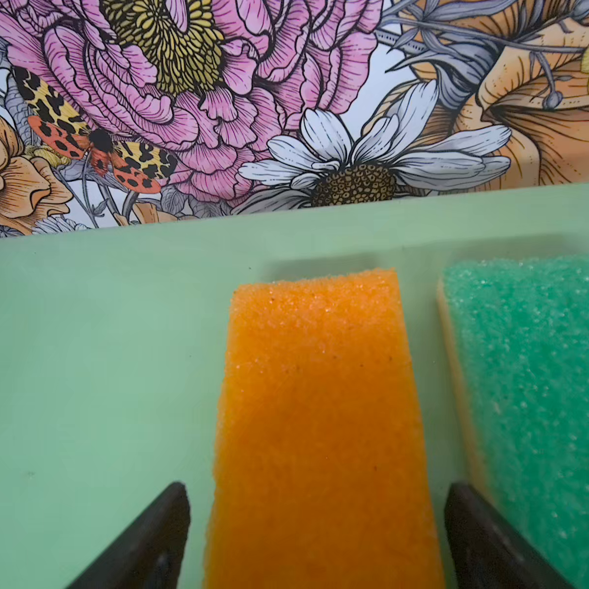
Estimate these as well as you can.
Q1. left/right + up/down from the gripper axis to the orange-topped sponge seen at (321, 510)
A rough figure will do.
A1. Translate 2mm right and 3mm down.

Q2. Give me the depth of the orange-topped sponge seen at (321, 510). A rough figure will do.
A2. The camera is 95mm from the orange-topped sponge seen at (321, 510).

